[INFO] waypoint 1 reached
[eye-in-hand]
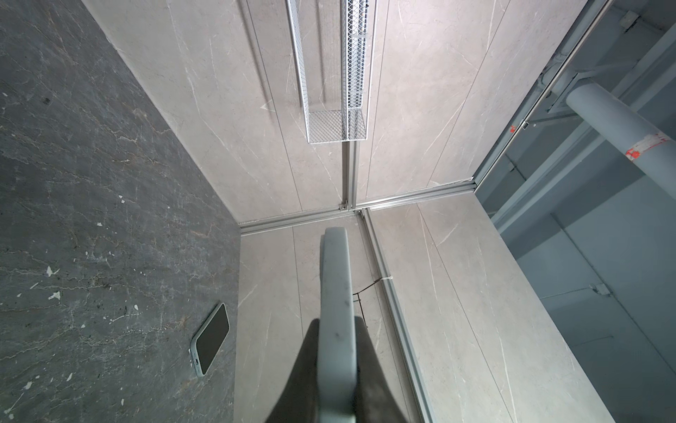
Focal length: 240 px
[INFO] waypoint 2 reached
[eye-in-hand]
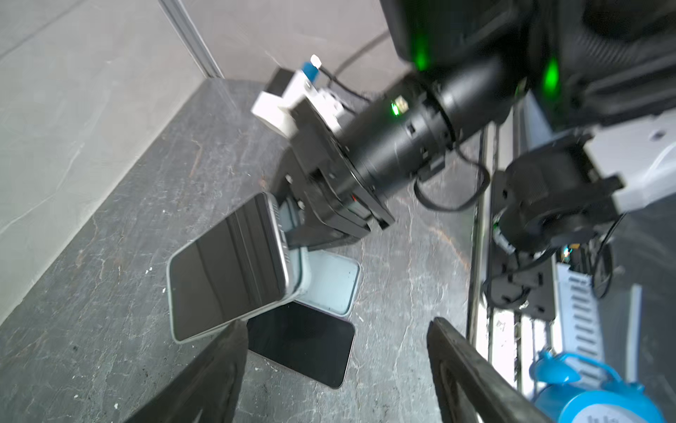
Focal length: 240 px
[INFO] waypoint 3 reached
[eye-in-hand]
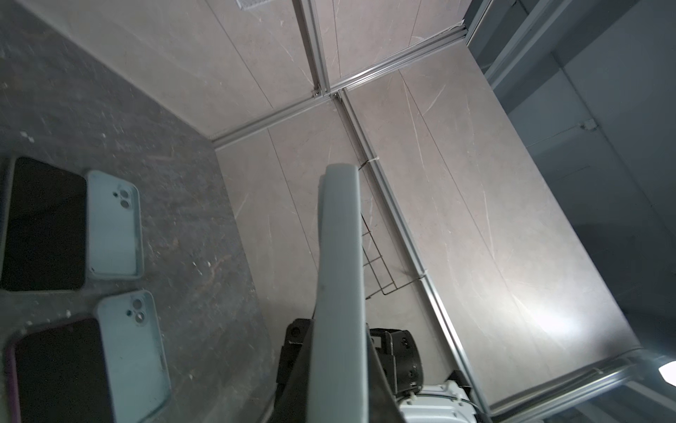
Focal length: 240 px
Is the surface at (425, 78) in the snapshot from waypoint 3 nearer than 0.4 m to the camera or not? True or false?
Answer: false
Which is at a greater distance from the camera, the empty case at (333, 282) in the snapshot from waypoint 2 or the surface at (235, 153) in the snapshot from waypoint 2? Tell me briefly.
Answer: Probably the surface at (235, 153) in the snapshot from waypoint 2.
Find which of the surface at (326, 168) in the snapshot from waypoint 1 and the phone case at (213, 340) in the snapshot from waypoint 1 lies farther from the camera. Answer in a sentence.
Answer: The surface at (326, 168) in the snapshot from waypoint 1 sits farther back.
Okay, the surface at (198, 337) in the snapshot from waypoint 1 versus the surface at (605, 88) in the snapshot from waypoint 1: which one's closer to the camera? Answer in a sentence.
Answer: The surface at (198, 337) in the snapshot from waypoint 1 is nearer.
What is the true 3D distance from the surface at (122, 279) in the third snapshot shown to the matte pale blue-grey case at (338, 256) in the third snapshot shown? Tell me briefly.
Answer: Best guess: 0.407 m.
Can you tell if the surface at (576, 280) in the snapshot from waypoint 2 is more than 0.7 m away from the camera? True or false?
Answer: false
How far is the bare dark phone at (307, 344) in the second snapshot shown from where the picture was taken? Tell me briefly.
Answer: 0.308 m or so.
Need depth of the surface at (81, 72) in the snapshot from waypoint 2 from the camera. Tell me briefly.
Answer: About 0.456 m.
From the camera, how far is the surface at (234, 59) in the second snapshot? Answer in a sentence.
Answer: The depth is 0.659 m.
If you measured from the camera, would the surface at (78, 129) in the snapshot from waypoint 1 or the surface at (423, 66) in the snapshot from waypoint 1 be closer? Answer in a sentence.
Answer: The surface at (78, 129) in the snapshot from waypoint 1 is nearer the lens.
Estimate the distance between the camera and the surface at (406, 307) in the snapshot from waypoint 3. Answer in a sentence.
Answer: Its depth is about 0.699 m.
